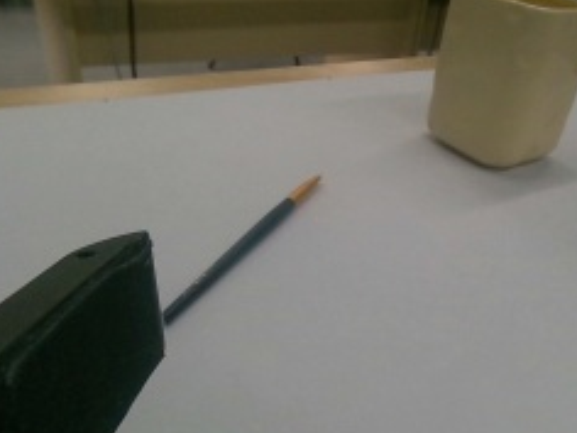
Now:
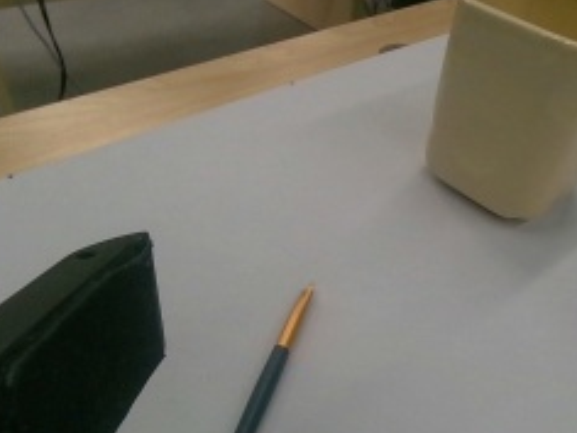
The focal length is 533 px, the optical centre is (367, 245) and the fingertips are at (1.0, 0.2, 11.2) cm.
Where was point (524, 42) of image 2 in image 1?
[498, 9]
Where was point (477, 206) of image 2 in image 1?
[466, 158]
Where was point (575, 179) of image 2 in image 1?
[548, 145]
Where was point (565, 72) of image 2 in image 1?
[527, 28]
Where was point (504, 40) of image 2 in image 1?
[485, 9]
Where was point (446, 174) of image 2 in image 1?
[440, 132]
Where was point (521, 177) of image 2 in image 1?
[497, 126]
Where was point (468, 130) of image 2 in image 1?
[458, 89]
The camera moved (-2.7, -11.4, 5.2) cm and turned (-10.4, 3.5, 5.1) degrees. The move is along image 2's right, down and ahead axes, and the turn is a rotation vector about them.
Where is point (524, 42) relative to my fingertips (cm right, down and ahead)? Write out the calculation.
In image 1: (498, 9)
Lens distortion: small
With the camera's turn undone = (498, 9) rotated by (10.4, -3.5, -5.1) degrees = (448, -125)
Shift in y = -125 − 42 = -167 px
Pixels from centre = -125 − 245 = -370 px
Depth = (focal length × move down − pixels from centre × move ahead) / shift = (533 × (-11.4) − (-370) × 5.2) / (-167) = (-6076.2 − (-1924)) / (-167) = -4152.2 / (-167) = 24.9 cm
Right of the camera = (x − centre x) × depth / focal length = (524 − 367) × 24.9 / 533 = 7.3 cm
Down from the camera = (y − centre y) × depth / focal length = (42 − 245) × 24.9 / 533 = -9.5 cm
Offset = (right, down, depth) − fingertips = (7.3, -9.5, 24.9) − (1.0, 0.2, 11.2) = (6.3, -9.7, 13.7) cm
Would closing now pinch that exact spot? no
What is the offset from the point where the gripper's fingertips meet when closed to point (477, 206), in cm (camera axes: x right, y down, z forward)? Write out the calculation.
In image 1: (466, 158)
Lens distortion: small
With the camera's turn undone = (466, 158) rotated by (10.4, -3.5, -5.1) degrees = (424, 48)
Shift in y = 48 − 206 = -158 px
Pixels from centre = 48 − 245 = -197 px
Depth = (focal length × move down − pixels from centre × move ahead) / shift = (533 × (-11.4) − (-197) × 5.2) / (-158) = (-6076.2 − (-1024.4)) / (-158) = -5051.8 / (-158) = 32.0 cm
Right of the camera = (x − centre x) × depth / focal length = (477 − 367) × 32.0 / 533 = 6.6 cm
Down from the camera = (y − centre y) × depth / focal length = (206 − 245) × 32.0 / 533 = -2.3 cm
Offset = (right, down, depth) − fingertips = (6.6, -2.3, 32.0) − (1.0, 0.2, 11.2) = (5.6, -2.5, 20.8) cm
Would closing now pinch that exact spot? no
